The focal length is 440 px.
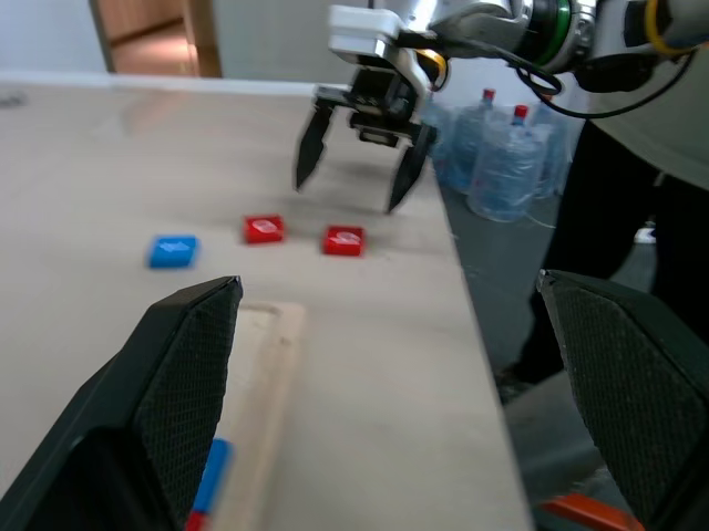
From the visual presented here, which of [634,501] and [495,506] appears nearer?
[634,501]

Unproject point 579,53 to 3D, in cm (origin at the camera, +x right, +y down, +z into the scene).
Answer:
(18.3, -17.8, 35.8)

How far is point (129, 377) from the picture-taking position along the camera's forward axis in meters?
0.060

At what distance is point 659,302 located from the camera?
7.5 cm

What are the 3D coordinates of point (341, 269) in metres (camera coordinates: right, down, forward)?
(-0.012, 0.002, 0.316)

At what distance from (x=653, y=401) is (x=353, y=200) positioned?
346 mm

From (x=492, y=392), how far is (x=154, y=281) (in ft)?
0.743

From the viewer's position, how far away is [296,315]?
27.0 cm

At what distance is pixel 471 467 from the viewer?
0.647 feet

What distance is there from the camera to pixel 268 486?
0.185 metres

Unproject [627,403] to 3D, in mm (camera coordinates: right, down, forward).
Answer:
(44, 22, 71)

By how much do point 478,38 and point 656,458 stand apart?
1.128 feet

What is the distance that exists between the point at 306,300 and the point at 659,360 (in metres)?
0.235

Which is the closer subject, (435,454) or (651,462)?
(651,462)

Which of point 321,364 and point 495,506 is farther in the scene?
point 321,364

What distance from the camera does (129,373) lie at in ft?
0.200

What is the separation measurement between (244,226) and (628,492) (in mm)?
326

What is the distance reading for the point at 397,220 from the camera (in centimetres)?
37.5

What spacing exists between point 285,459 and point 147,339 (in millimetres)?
148

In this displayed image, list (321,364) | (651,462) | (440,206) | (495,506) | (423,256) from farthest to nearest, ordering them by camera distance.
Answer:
(440,206)
(423,256)
(321,364)
(495,506)
(651,462)

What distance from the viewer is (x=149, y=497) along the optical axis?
6.1cm

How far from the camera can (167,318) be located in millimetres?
72

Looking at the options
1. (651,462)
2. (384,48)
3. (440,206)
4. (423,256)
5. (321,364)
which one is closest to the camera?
(651,462)
